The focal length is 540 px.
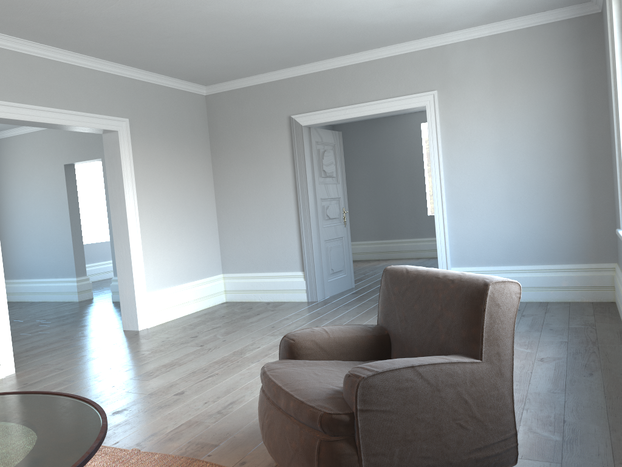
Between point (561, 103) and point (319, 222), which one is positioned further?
point (319, 222)

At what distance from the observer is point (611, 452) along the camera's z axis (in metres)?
2.25

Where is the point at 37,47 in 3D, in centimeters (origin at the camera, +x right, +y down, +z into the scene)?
(-237, -159, 467)

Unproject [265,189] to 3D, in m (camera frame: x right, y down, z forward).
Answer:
(-0.56, -0.50, 6.59)

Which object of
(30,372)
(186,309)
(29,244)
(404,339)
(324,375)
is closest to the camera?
(324,375)

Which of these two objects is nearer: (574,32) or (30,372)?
(30,372)

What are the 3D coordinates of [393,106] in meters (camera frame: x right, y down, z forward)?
(0.89, -1.33, 5.78)

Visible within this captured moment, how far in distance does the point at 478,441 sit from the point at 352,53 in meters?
4.69

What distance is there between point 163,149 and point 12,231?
4.24 meters

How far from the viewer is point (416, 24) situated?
5043 millimetres

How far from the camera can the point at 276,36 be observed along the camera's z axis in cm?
505

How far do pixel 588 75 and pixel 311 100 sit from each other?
2852 mm

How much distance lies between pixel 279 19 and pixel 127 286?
3.07 meters

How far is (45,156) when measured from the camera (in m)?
8.27

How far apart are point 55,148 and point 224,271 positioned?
348cm

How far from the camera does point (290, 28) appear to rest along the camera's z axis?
485cm

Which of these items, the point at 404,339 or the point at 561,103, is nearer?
the point at 404,339

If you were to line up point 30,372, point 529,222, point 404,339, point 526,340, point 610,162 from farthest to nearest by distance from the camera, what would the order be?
point 529,222 → point 610,162 → point 30,372 → point 526,340 → point 404,339

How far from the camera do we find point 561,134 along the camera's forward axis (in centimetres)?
511

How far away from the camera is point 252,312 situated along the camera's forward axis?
6020 mm

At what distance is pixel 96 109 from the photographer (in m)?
5.29

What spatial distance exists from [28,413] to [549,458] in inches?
80.7

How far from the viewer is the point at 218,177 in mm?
6880
